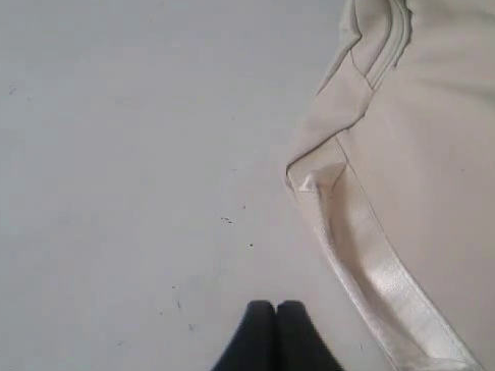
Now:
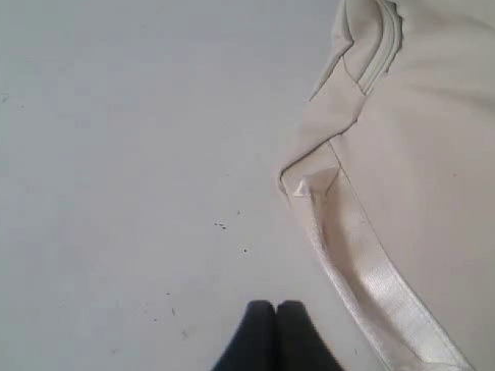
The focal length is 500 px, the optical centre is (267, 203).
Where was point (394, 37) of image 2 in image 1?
[403, 31]
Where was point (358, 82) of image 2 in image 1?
[365, 76]
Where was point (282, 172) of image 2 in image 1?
[288, 167]
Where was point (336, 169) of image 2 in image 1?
[343, 164]
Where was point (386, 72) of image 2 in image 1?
[394, 67]
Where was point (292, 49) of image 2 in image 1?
[299, 43]
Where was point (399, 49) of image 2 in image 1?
[408, 43]
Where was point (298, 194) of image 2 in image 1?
[305, 188]
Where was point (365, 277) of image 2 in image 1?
[371, 273]
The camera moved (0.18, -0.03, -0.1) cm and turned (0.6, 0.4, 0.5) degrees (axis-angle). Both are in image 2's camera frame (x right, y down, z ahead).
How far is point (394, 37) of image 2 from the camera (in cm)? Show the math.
In image 1: (403, 31)
Lens distortion: small
Corrected for the turn = (403, 31) rotated by (-0.6, -0.4, -0.5) degrees = (397, 36)
Shift in x = 397 - 394 = 3 px, too small to triangulate
Depth ≈ 29.6 cm
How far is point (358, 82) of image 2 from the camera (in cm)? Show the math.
In image 1: (365, 76)
Lens distortion: small
Corrected for the turn = (365, 76) rotated by (-0.6, -0.4, -0.5) degrees = (360, 81)
Shift in x = 360 - 358 = 2 px, too small to triangulate
Depth ≈ 32.5 cm
